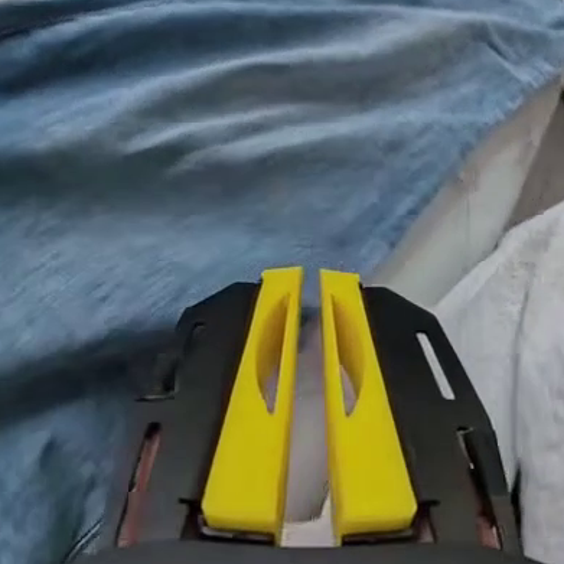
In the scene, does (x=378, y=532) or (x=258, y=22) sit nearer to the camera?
(x=378, y=532)

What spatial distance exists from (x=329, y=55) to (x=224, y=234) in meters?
0.132

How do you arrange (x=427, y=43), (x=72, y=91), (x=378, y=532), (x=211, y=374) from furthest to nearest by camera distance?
(x=427, y=43), (x=72, y=91), (x=211, y=374), (x=378, y=532)

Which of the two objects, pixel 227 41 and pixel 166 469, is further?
pixel 227 41

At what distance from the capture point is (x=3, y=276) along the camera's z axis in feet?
0.573

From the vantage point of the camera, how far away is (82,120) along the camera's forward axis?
0.178 m

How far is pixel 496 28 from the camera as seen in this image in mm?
289

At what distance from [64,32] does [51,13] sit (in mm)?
24

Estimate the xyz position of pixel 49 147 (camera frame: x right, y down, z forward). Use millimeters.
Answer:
(-113, -64, 173)

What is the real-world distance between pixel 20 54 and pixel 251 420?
217 millimetres

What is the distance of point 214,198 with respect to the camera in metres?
0.206

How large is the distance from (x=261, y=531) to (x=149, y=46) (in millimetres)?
230

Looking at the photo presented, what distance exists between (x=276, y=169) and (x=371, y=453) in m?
0.172

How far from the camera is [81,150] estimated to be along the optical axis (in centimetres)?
17.9

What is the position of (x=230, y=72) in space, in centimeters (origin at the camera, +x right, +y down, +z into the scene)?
(-3.0, -11.5, 20.6)

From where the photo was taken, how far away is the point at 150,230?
0.640 feet

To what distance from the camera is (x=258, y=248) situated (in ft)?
0.681

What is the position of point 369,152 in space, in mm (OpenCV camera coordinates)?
(52, -78, 231)

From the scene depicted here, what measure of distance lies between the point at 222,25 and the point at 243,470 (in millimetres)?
235

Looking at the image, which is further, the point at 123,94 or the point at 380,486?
the point at 123,94

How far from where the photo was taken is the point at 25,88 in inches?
6.96

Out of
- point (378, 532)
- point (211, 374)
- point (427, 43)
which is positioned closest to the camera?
point (378, 532)

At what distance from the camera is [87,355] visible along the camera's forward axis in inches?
6.71
